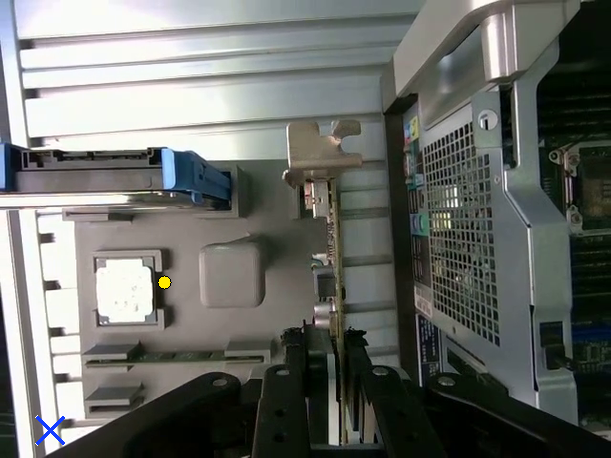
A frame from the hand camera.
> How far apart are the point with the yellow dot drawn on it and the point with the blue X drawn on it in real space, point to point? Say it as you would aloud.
Seven inches.
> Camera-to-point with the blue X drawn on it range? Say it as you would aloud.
Thirteen inches.
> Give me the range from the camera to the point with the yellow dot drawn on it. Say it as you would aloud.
Twelve inches.
